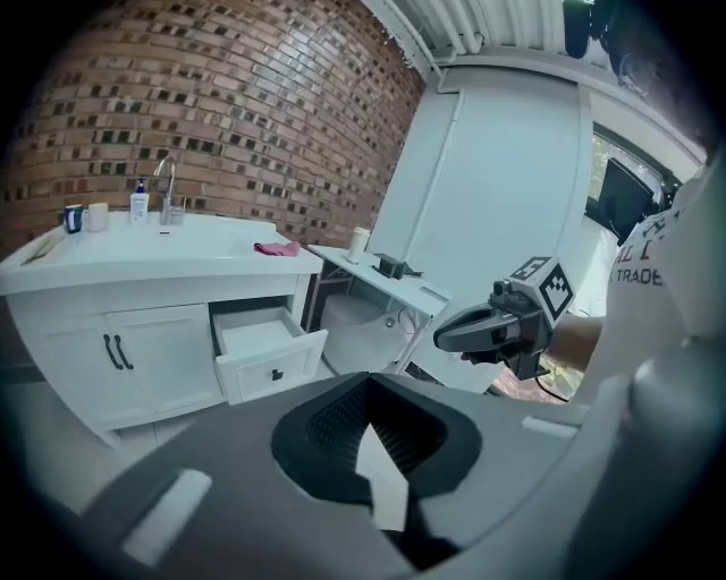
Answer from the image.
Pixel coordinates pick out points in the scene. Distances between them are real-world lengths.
The straight-line distance between the spot at 507,298 and the spot at 216,289 is 67 centimeters.
The straight-line distance between the spot at 262,401 and the spot at 399,265 is 100 centimeters.
The straight-line distance between the spot at 290,321 and the spot at 356,363 is 51 centimeters.
